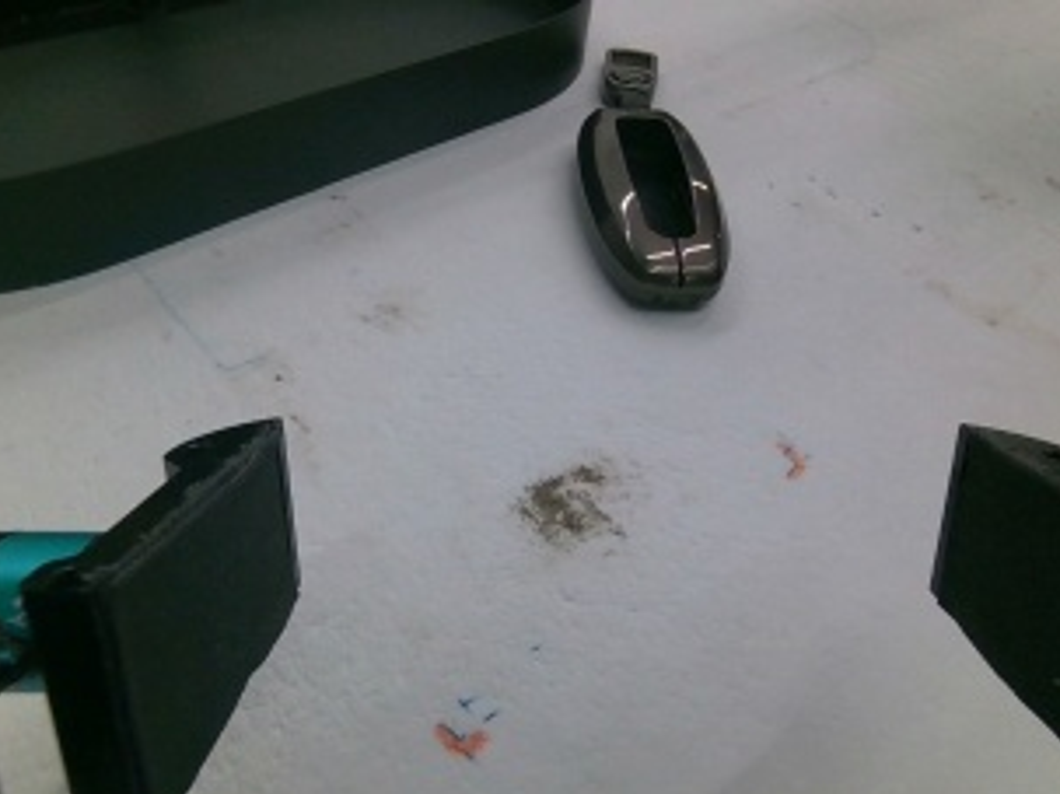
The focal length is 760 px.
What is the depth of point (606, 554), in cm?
16.1
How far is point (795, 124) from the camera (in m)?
0.292
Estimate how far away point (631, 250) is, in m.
0.208
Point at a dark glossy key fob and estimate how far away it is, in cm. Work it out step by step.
Position in the image: (659, 232)
Edge pixels: (591, 217), (719, 196)
Size in pixels = sqrt((719 - 591)**2 + (217 - 196)**2) = 130 px
Real size ~ 3.9 cm
Distance from the camera = focal length * real size / size in pixels = 760 * 3.9 / 130 = 22.8 cm
